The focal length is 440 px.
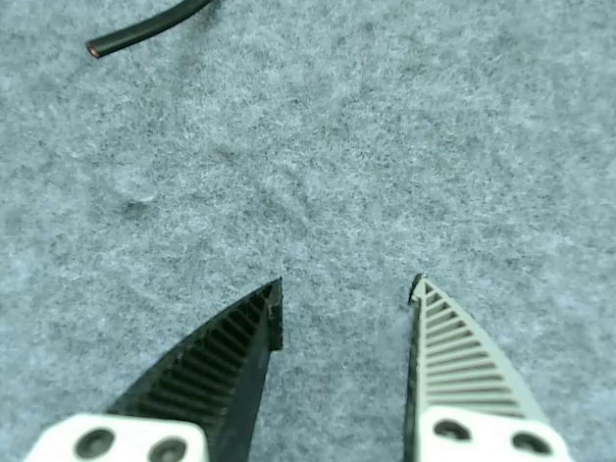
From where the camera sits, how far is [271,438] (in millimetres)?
136

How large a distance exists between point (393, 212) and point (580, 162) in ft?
0.194

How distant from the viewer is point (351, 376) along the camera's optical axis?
0.137 metres

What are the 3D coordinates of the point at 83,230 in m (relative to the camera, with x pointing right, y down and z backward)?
(-0.071, 0.000, -0.140)

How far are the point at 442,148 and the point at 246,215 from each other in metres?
0.065

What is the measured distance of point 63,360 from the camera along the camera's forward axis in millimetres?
139

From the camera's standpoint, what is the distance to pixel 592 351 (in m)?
0.135

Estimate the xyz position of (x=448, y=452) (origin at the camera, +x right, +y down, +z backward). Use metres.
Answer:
(0.023, 0.035, -0.071)

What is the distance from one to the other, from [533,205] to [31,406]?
0.550 feet

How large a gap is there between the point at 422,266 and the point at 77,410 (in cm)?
11.6

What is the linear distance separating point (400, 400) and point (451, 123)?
0.087 m

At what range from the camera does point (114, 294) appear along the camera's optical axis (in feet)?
0.456

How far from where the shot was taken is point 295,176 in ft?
0.456

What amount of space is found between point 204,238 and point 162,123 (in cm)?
3.9

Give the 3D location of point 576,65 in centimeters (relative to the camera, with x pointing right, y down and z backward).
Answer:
(8.4, -5.2, -13.8)

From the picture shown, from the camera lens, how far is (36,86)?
0.143m

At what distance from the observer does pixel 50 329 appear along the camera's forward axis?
0.139 meters

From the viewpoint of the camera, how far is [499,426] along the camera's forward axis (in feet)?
0.249
